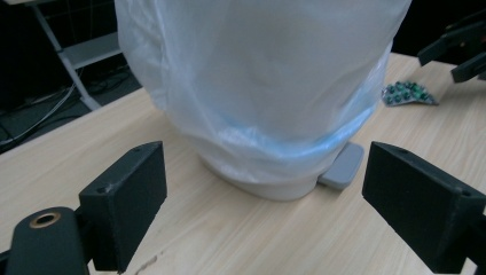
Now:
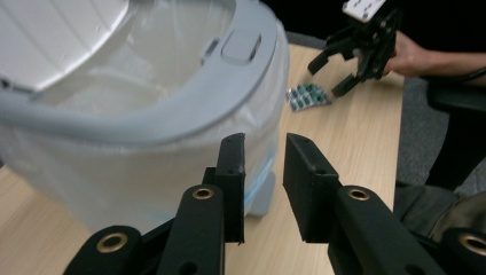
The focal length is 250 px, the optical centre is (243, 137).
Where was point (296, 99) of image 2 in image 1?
[392, 94]
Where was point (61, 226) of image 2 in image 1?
hidden
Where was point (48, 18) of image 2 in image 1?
out of view
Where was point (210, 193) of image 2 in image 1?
on the gripper
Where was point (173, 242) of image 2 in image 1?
on the gripper
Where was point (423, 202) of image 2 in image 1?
out of view
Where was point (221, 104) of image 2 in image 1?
out of view
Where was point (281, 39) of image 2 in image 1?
out of view
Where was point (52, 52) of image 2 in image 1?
out of view
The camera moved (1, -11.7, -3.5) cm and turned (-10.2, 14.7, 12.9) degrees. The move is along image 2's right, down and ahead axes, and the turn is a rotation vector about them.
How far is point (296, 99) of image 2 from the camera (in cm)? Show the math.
Match in image 1: (392, 94)
Lens distortion: small
With the camera's turn undone = (392, 94) rotated by (10.2, -14.7, -12.9) degrees = (304, 29)
Shift in y = 29 - 99 = -70 px
Pixels from centre = 29 - 137 = -108 px
Depth = (focal length · move down - pixels from centre · move ahead) / shift = (250 · (-11.7) - (-108) · (-3.5)) / (-70) = (-2925 - 378) / (-70) = -3303 / (-70) = 47.2 cm
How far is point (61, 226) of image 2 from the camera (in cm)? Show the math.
Match in image 1: hidden, so can't triangulate
Depth ≈ 35.0 cm
